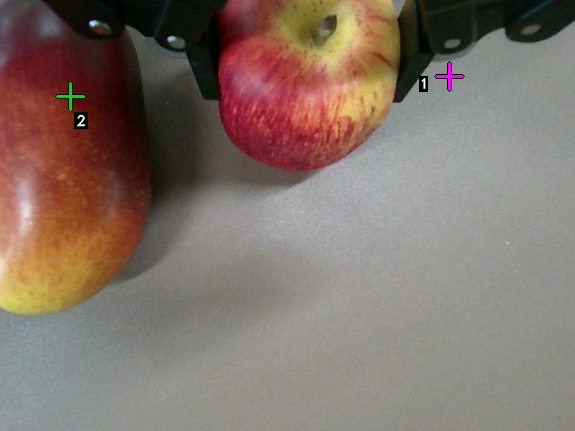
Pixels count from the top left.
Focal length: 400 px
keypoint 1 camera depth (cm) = 20.9
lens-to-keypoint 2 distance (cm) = 12.8
